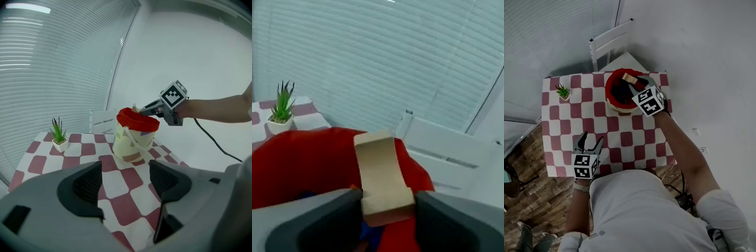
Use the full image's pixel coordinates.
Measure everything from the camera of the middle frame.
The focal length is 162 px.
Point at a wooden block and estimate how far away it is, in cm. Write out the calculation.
Pixel: (381, 179)
Endpoints: (379, 132), (390, 222)
Span in the image = √((390 − 379)² + (222 − 132)²) = 91 px
True span ≈ 6.1 cm
Distance = focal length × true span / span in the image = 162 × 6.1 / 91 = 10.9 cm
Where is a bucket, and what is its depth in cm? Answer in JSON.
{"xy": [281, 163], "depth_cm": 14.1}
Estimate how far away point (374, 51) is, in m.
0.530
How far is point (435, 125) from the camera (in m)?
0.506
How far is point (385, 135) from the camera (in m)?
0.115
